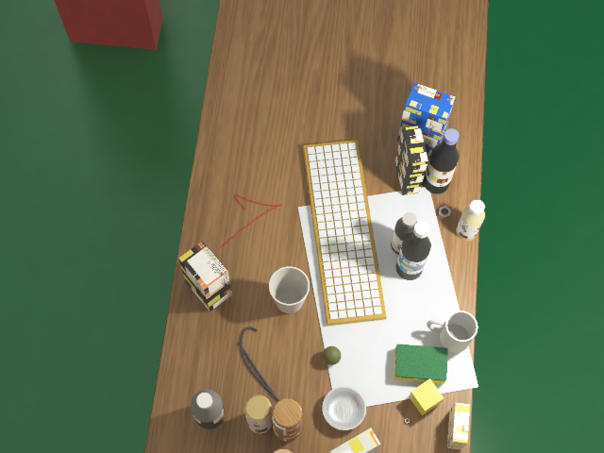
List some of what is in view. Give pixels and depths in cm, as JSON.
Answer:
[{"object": "jar", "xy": [287, 419], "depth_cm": 184.7}, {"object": "cube", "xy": [426, 396], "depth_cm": 196.5}]

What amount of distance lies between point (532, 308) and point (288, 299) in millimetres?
1247

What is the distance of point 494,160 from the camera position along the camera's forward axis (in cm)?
326.8

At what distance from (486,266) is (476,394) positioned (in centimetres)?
42.6

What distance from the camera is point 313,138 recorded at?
7.369 ft

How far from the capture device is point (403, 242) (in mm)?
1993

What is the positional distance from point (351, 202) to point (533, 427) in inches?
46.19

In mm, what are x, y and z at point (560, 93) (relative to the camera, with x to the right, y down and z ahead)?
(906, -465, 3369)

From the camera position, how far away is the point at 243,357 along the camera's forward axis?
2040 mm

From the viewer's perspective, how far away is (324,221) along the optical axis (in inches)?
84.51

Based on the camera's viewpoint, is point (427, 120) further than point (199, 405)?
Yes

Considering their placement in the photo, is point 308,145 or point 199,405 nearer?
point 199,405

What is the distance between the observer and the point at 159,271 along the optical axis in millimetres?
3106

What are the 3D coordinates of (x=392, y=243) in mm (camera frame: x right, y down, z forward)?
(199, 39, 2121)

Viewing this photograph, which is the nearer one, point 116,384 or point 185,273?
point 185,273

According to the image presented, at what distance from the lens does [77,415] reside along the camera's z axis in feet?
9.602

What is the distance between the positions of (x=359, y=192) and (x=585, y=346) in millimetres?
1229

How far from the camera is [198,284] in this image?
1961mm
